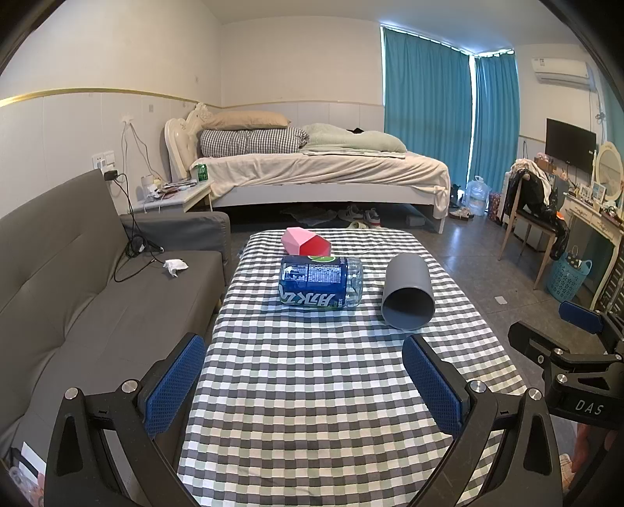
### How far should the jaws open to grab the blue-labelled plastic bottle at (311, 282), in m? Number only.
0.068

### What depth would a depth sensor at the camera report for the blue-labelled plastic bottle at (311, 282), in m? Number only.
0.306

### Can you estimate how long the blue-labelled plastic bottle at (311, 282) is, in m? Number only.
0.110

